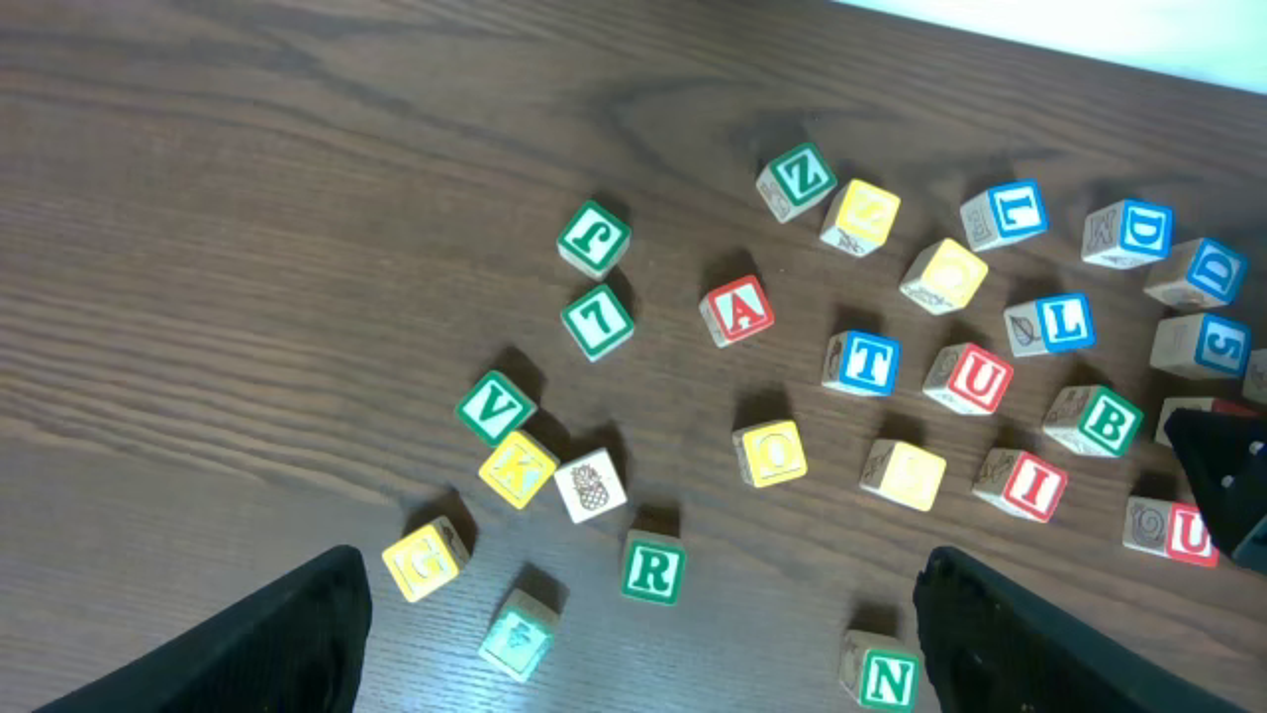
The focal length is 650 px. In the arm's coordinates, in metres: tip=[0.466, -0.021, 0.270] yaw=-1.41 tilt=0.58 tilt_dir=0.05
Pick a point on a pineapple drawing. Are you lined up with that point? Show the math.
Pineapple drawing: pixel (586, 482)
Going straight down, the gripper lands at: (600, 478)
Error right in the picture: about -0.008 m
Error up in the picture: about -0.003 m
Picture right, in the arm's axes = (cos(yaw), sin(yaw)) = (cos(-1.41), sin(-1.41)) = (0.160, -0.987)
Picture up, in the arm's axes = (-sin(yaw), cos(yaw)) = (0.987, 0.160)
Move = error right * picture right + error up * picture up = -0.008 * (0.160, -0.987) + (-0.003) * (0.987, 0.160) = (-0.004, 0.007) m
Target = tip + move = (0.466, -0.021) + (-0.004, 0.007) = (0.462, -0.014) m
Distance to move = sqrt((-0.004)^2 + 0.007^2) = 0.008 m
Lined up (within 0.02 m)? 0.008 < 0.02, so yes
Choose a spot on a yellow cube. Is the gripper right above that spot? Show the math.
Yellow cube: pixel (521, 464)
Going straight down, the gripper lands at: (600, 478)
Error right in the picture: about -0.041 m
Error up in the picture: about 0.007 m
Picture right, in the arm's axes = (cos(yaw), sin(yaw)) = (cos(-1.41), sin(-1.41)) = (0.160, -0.987)
Picture up, in the arm's axes = (-sin(yaw), cos(yaw)) = (0.987, 0.160)
Move = error right * picture right + error up * picture up = -0.041 * (0.160, -0.987) + 0.007 * (0.987, 0.160) = (0.000, 0.042) m
Target = tip + move = (0.466, -0.021) + (0.000, 0.042) = (0.466, 0.021) m
Distance to move = sqrt(0.000^2 + 0.042^2) = 0.042 m
Lined up (within 0.02 m)? 0.042 >= 0.02, so no
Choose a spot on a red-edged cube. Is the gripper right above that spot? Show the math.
Red-edged cube: pixel (737, 309)
Going straight down, the gripper lands at: (600, 478)
Error right in the picture: about 0.072 m
Error up in the picture: about 0.091 m
Picture right, in the arm's axes = (cos(yaw), sin(yaw)) = (cos(-1.41), sin(-1.41)) = (0.160, -0.987)
Picture up, in the arm's axes = (-sin(yaw), cos(yaw)) = (0.987, 0.160)
Move = error right * picture right + error up * picture up = 0.072 * (0.160, -0.987) + 0.091 * (0.987, 0.160) = (0.101, -0.057) m
Target = tip + move = (0.466, -0.021) + (0.101, -0.057) = (0.567, -0.078) m
Distance to move = sqrt(0.101^2 + (-0.057)^2) = 0.116 m
Lined up (within 0.02 m)? 0.116 >= 0.02, so no
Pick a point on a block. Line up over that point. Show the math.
Block: pixel (943, 278)
Going straight down, the gripper lands at: (600, 478)
Error right in the picture: about 0.189 m
Error up in the picture: about 0.110 m
Picture right, in the arm's axes = (cos(yaw), sin(yaw)) = (cos(-1.41), sin(-1.41)) = (0.160, -0.987)
Picture up, in the arm's axes = (-sin(yaw), cos(yaw)) = (0.987, 0.160)
Move = error right * picture right + error up * picture up = 0.189 * (0.160, -0.987) + 0.110 * (0.987, 0.160) = (0.139, -0.169) m
Target = tip + move = (0.466, -0.021) + (0.139, -0.169) = (0.605, -0.190) m
Distance to move = sqrt(0.139^2 + (-0.169)^2) = 0.219 m
Lined up before the move (within 0.02 m)? 0.219 >= 0.02, so no
